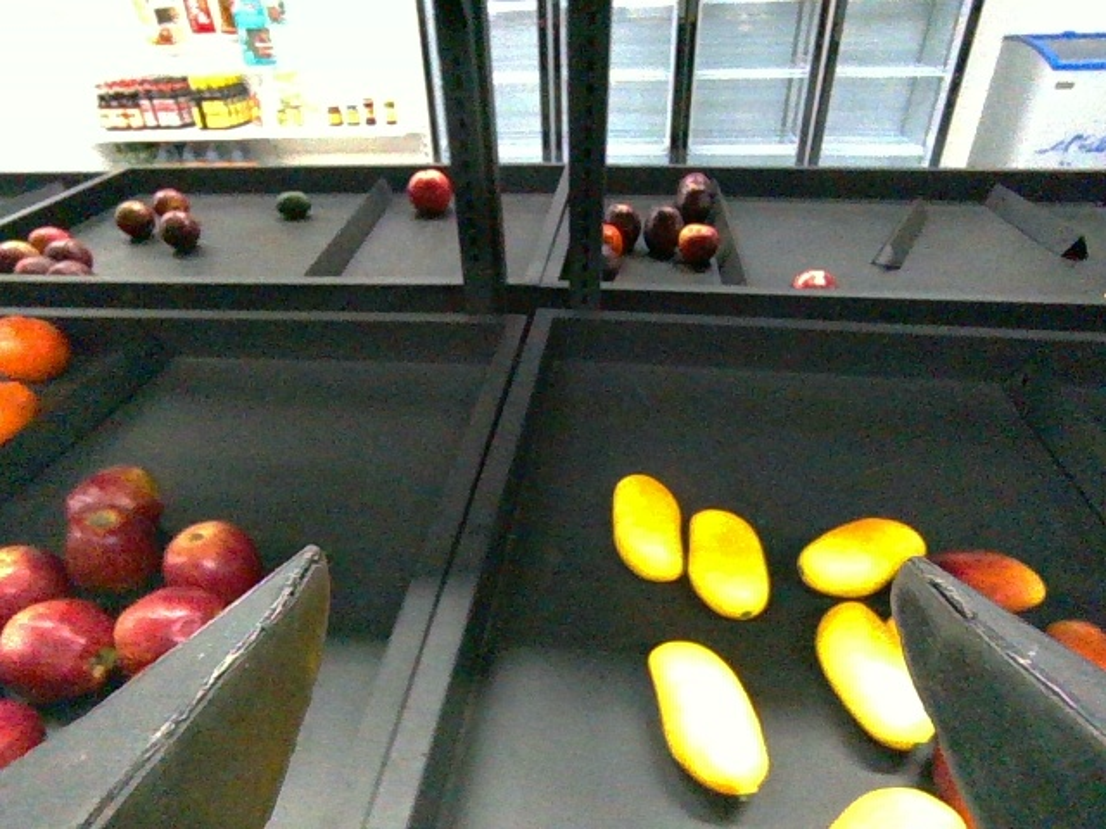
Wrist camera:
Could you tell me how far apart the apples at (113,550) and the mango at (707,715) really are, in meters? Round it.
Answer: 0.51 m
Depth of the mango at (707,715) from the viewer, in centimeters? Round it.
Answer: 46 cm
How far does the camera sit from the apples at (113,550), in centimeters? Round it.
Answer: 60 cm
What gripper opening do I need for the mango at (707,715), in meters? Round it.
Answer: 0.07 m
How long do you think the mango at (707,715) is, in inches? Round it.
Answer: 4 in
